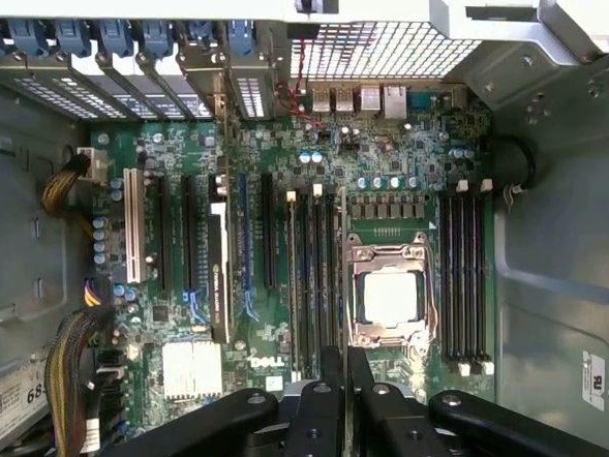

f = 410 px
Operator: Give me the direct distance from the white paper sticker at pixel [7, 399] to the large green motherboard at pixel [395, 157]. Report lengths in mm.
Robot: 304 mm
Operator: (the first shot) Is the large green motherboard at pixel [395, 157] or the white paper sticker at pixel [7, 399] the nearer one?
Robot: the white paper sticker
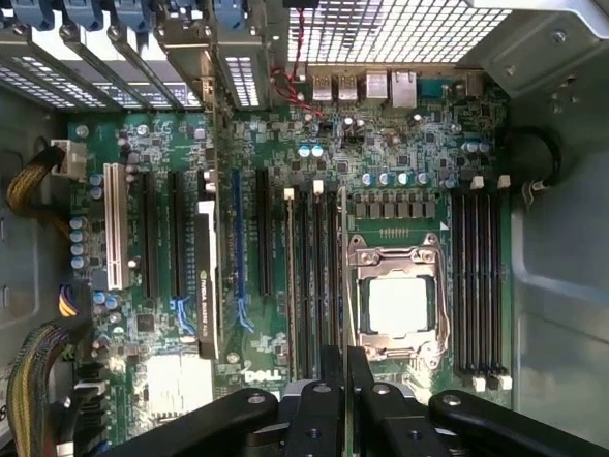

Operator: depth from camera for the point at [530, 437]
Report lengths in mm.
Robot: 82 mm
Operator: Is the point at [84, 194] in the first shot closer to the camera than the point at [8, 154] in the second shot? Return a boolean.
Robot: false
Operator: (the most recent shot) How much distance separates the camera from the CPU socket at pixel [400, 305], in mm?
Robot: 295 mm
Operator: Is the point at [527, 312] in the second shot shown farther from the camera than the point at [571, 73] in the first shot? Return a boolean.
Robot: true
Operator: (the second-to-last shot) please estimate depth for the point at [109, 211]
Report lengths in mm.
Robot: 316 mm
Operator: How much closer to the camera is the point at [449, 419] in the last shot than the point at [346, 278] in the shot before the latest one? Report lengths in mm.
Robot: 231 mm
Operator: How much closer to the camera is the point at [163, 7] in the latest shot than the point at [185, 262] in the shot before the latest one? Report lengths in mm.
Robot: 135 mm
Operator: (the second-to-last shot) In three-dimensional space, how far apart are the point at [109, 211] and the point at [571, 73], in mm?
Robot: 317 mm
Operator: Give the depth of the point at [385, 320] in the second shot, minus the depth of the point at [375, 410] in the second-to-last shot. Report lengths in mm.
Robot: 198 mm
